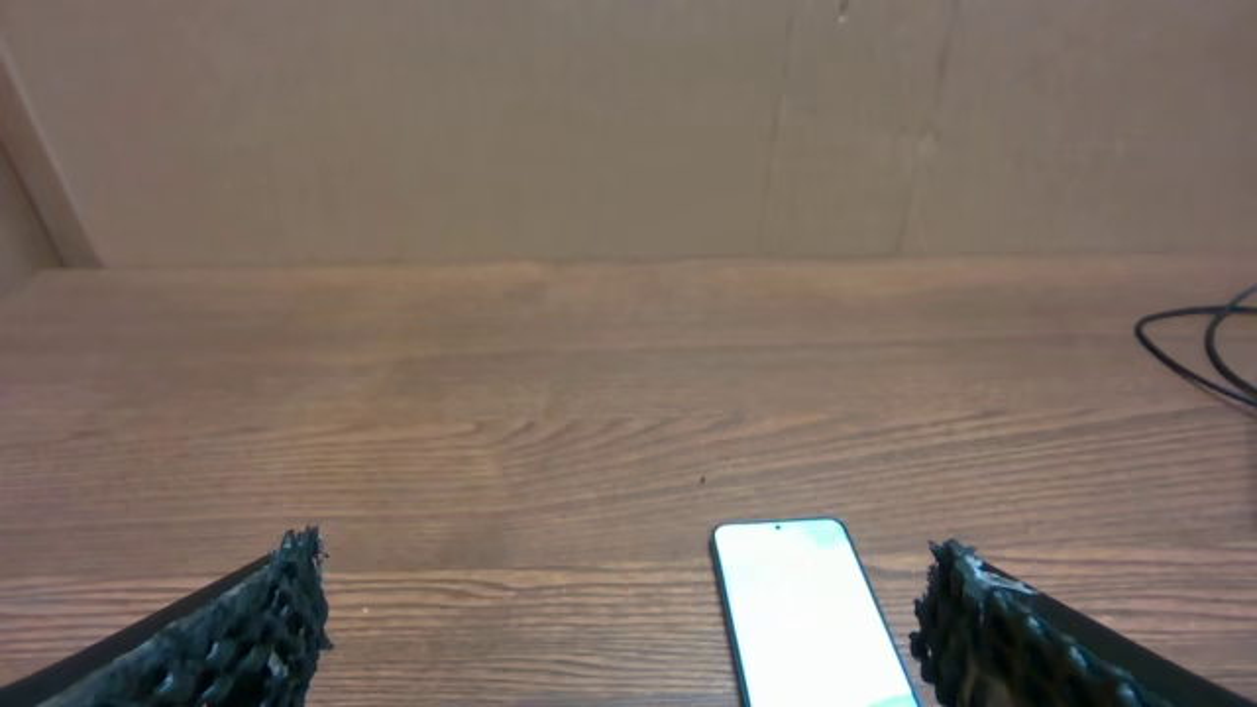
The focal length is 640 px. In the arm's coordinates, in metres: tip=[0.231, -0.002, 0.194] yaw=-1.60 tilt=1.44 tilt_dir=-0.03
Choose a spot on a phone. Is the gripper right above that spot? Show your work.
Phone: pixel (810, 631)
Where the gripper would land: below the picture
Error right in the picture ~ 0.092 m
Error up in the picture ~ 0.119 m
Picture right, in the arm's axes = (cos(yaw), sin(yaw)) = (cos(-1.60), sin(-1.60)) = (-0.029, -1.000)
Picture up, in the arm's axes = (-sin(yaw), cos(yaw)) = (1.000, -0.029)
Move = error right * picture right + error up * picture up = 0.092 * (-0.029, -1.000) + 0.119 * (1.000, -0.029) = (0.116, -0.095) m
Goal = tip + move = (0.231, -0.002) + (0.116, -0.095) = (0.347, -0.097) m
Length of the move = sqrt(0.116**2 + (-0.095)**2) = 0.150 m
Lined up (within 0.02 m)? 0.150 >= 0.02, so no
